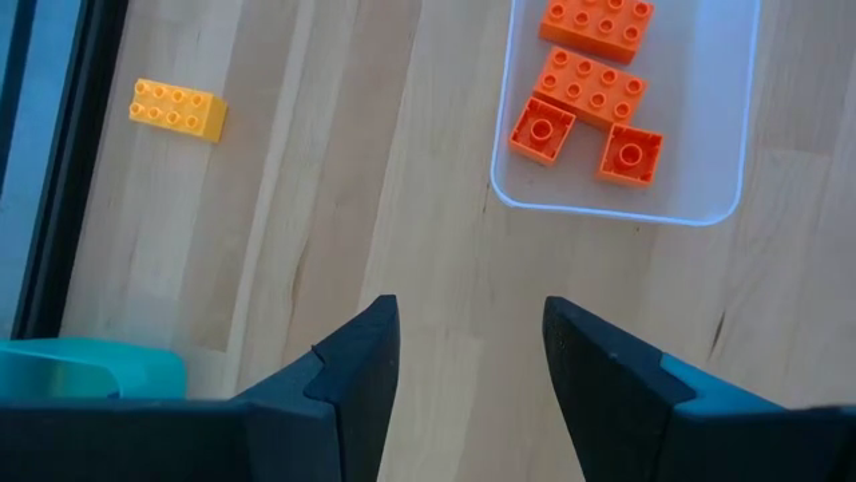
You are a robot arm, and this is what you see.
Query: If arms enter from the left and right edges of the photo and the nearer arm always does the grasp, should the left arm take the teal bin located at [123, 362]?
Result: yes
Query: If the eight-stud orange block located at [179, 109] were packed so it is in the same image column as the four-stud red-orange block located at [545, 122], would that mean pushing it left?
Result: no
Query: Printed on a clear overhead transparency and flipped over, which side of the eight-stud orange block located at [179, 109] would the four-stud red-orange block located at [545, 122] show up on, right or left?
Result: left
